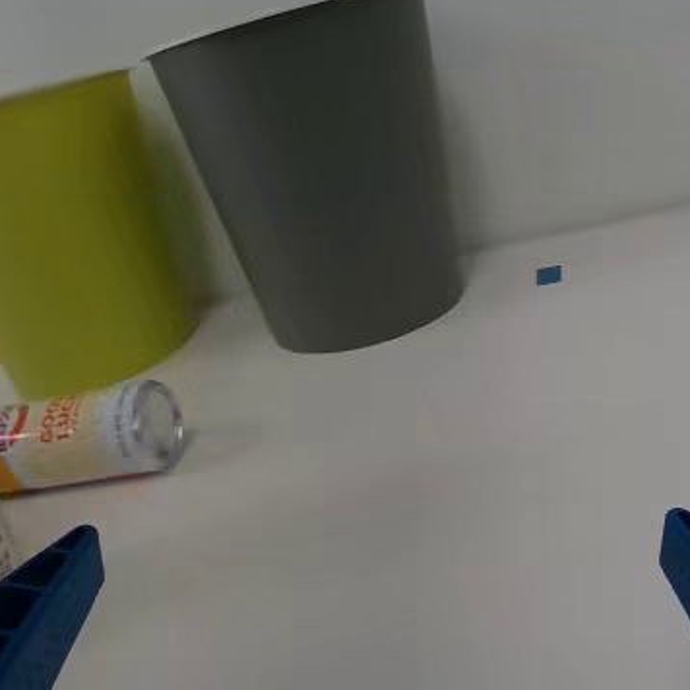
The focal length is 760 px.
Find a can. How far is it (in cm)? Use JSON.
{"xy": [128, 427], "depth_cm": 41.8}
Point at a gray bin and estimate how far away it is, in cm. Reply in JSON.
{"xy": [326, 159], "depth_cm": 49.2}
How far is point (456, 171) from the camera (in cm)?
66.9
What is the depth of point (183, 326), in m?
0.66
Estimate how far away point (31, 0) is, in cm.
65.1
